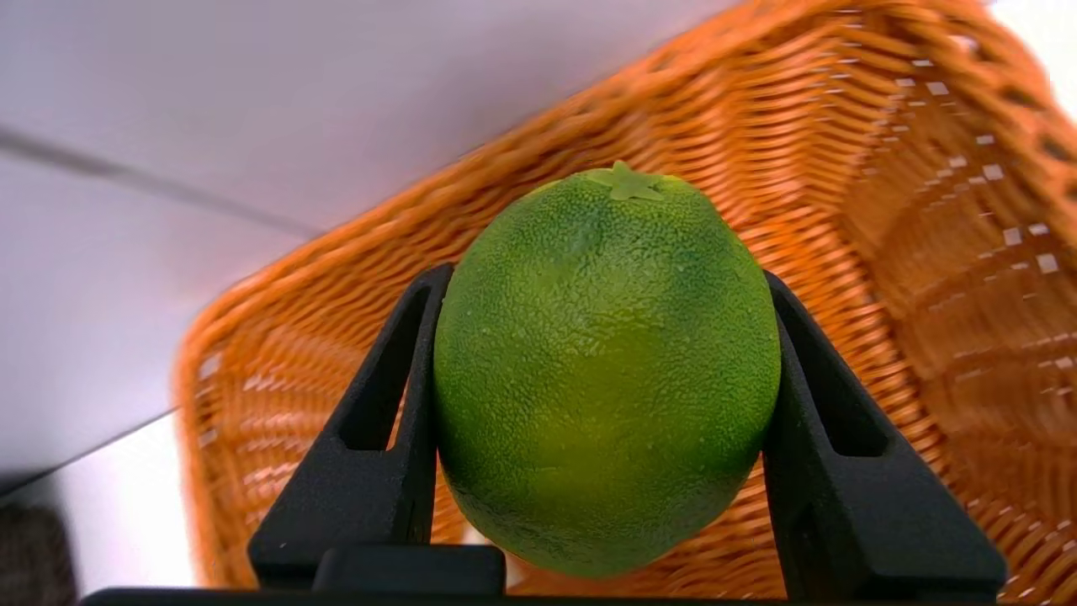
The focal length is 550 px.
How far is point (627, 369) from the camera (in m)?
0.08
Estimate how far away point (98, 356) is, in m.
0.24
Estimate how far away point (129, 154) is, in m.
0.14
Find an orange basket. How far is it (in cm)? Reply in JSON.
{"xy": [862, 124], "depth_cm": 16.8}
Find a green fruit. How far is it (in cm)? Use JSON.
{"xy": [607, 356], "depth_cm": 8.1}
